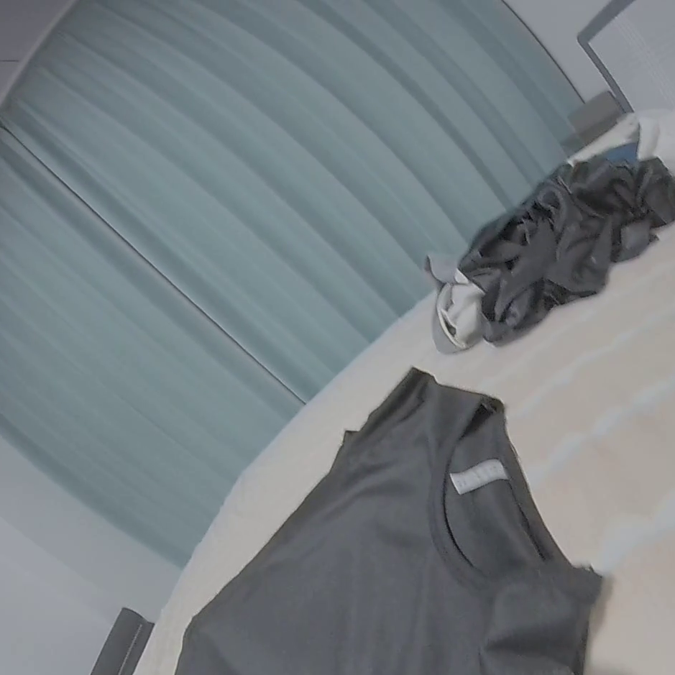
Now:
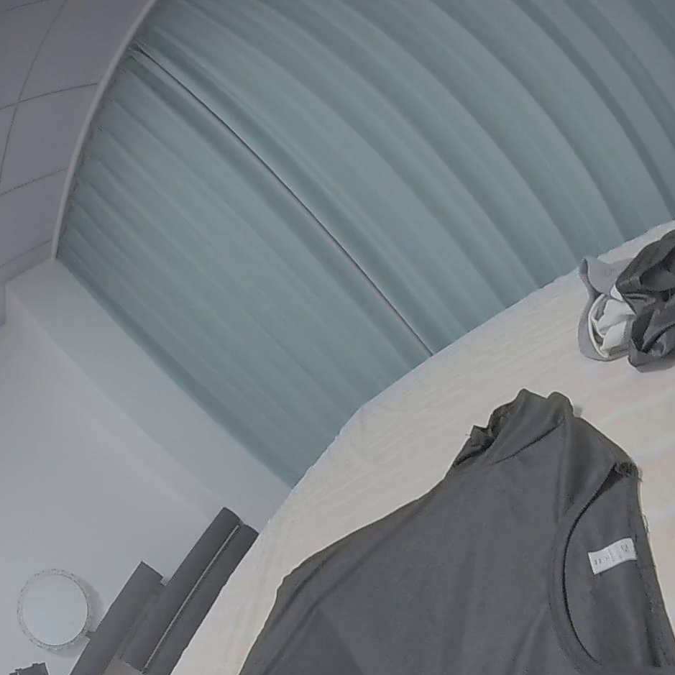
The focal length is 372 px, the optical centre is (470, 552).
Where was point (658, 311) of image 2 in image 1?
[505, 281]
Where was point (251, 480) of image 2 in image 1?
[145, 572]
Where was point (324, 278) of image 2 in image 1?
[186, 345]
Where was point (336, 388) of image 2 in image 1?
[215, 458]
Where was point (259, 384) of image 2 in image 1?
[137, 467]
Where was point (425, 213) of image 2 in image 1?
[278, 263]
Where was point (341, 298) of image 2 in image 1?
[206, 363]
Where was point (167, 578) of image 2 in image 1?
out of view
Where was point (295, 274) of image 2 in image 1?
[157, 345]
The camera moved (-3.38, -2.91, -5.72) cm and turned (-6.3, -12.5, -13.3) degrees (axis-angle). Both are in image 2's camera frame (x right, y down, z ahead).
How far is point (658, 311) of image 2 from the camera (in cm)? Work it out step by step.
Match in image 1: (505, 281)
Lens distortion: too large to triangulate
Depth by eye ≈ 34.0 cm
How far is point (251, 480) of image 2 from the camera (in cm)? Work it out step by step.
Match in image 1: (145, 572)
Lens distortion: too large to triangulate
Depth by eye ≈ 245.3 cm
